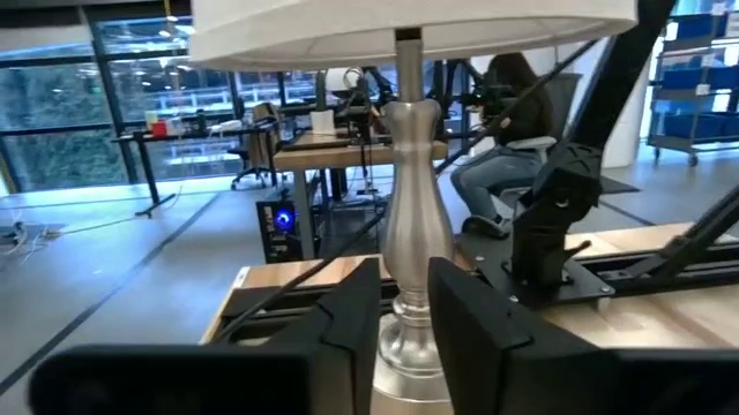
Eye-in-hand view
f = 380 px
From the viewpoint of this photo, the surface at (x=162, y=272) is 234.1 centimetres away.
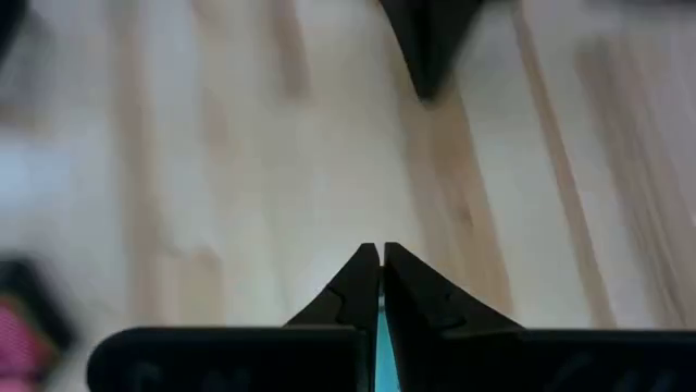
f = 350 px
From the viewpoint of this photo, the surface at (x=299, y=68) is 22.7 centimetres away.
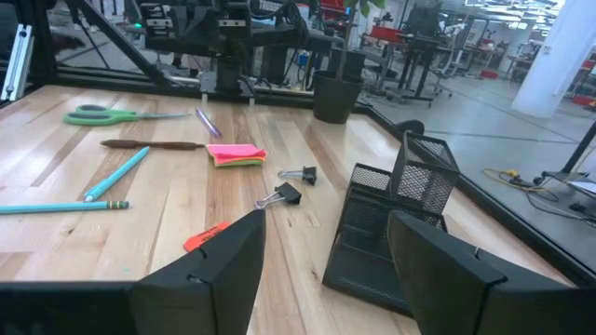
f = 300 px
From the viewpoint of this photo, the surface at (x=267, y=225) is 34.0 centimetres away.
